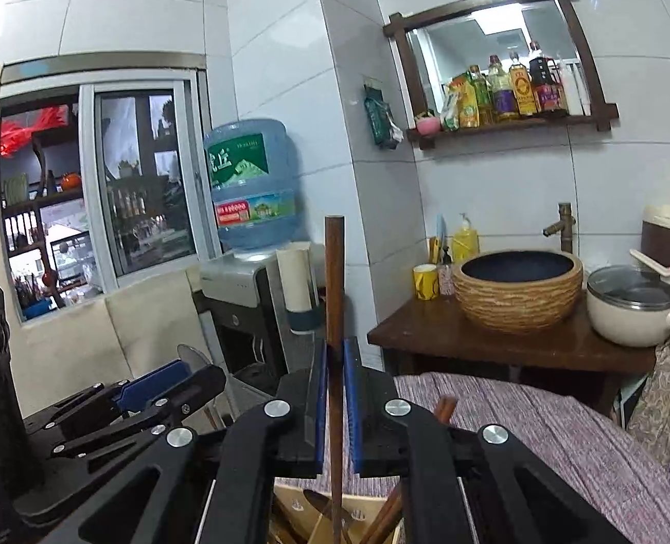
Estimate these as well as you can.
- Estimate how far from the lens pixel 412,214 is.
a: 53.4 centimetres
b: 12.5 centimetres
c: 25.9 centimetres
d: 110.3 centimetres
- d
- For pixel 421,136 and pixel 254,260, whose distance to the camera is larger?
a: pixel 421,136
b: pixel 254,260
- a
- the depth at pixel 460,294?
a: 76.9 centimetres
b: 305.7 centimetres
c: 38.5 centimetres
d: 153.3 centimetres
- a
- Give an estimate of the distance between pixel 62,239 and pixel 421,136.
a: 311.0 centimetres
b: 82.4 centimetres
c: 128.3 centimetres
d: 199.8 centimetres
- c
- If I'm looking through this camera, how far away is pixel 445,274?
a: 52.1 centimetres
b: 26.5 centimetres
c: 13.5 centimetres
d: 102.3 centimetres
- d
